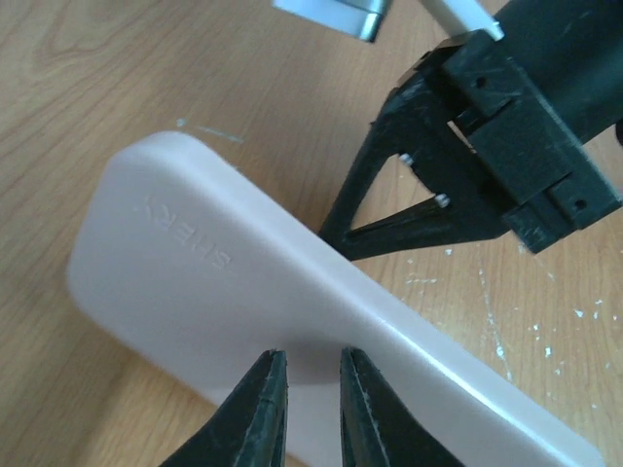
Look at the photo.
Work out how much farther the surface at [299, 84] lies from the camera than the surface at [65, 150] does. Reply in plain English.
The gap is 0.070 meters.
Distance of the surface at [94, 286] from the lens? Reply in plain English.
The camera is 0.103 meters from the surface at [94, 286].
How much distance separates the camera from the surface at [311, 81]? Reply in plain English.
Estimated at 0.234 meters.
Checking: how far is the surface at [237, 62] from my camera right now? Reply in plain English.
0.215 meters, roughly.
the surface at [492, 284] further than 0.4 meters from cam
no
Checking: how far is the surface at [587, 305] from my camera right now? Reply in plain English.
0.260 meters or so.
